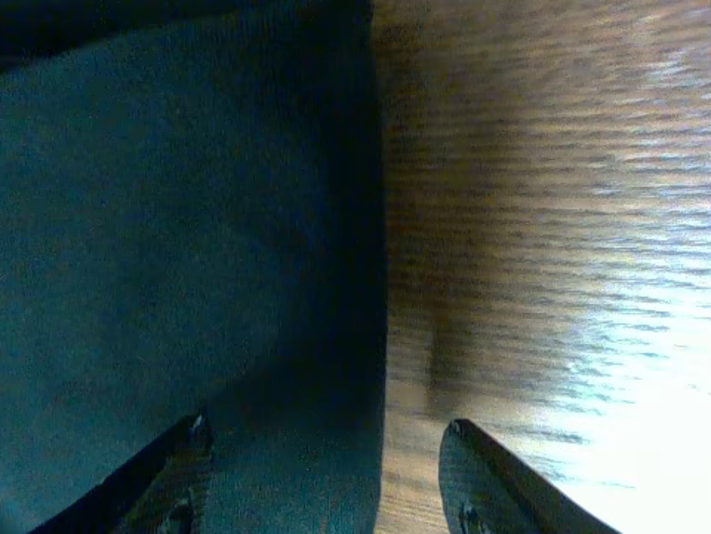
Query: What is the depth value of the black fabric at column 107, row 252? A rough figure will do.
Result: That's 11cm.
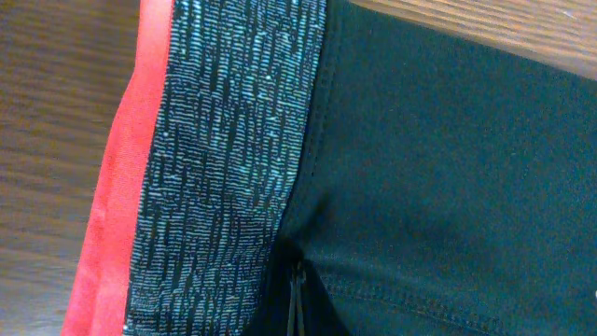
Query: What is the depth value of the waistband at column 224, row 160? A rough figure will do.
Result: That's 10cm.
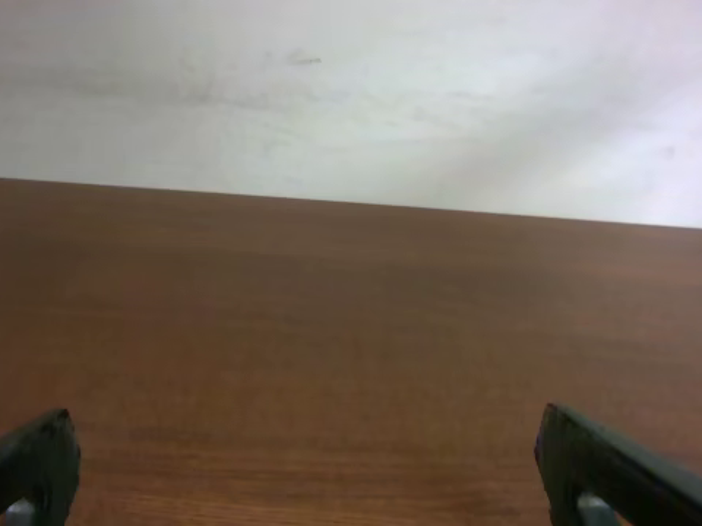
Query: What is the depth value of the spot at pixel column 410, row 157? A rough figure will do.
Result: That's 60cm.
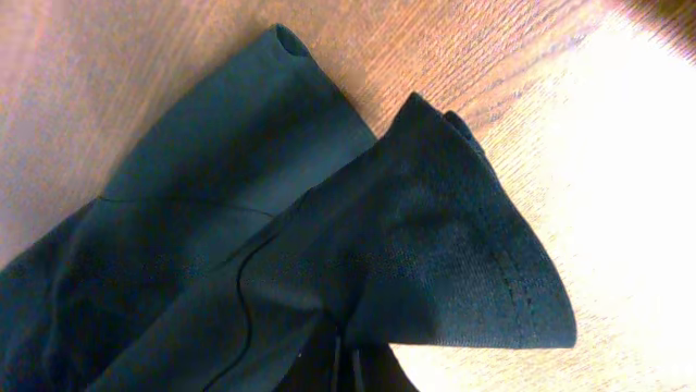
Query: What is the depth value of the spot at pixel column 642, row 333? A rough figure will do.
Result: That's 21cm.
